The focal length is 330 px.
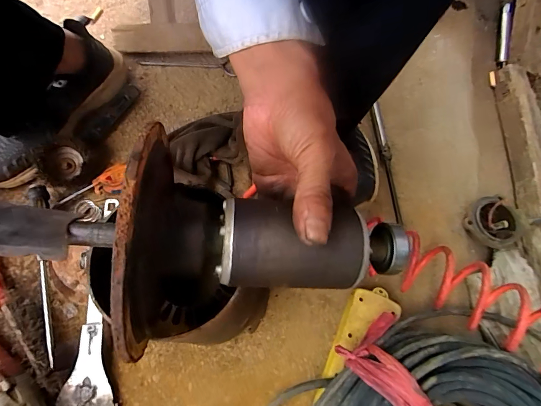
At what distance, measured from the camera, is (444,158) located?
0.471 m

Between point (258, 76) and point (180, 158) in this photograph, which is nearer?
point (258, 76)

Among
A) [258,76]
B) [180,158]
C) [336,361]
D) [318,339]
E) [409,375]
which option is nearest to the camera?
[258,76]

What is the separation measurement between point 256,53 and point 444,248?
0.970 ft

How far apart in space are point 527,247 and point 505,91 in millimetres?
244

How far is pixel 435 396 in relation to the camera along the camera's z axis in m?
0.297

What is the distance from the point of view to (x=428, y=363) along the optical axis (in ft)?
1.022

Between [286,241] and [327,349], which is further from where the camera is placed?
[327,349]

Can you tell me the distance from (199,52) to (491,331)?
59.2cm

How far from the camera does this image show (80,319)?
414 millimetres

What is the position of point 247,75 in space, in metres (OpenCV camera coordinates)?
(-0.017, -0.095, 0.245)

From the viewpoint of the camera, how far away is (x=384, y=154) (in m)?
0.474

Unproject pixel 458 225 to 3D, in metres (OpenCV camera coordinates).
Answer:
(0.251, 0.030, 0.438)

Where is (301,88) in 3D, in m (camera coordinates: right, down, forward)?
(0.021, -0.078, 0.225)

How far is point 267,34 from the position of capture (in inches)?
9.17

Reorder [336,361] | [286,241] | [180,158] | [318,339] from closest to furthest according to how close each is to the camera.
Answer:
[286,241], [336,361], [318,339], [180,158]

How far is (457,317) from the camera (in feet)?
1.278

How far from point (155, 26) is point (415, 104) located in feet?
1.421

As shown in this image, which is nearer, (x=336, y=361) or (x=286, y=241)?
(x=286, y=241)

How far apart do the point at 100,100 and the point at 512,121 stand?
629mm

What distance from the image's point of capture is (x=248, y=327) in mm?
405

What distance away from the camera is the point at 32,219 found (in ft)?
0.644

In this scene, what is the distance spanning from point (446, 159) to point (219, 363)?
41.1cm
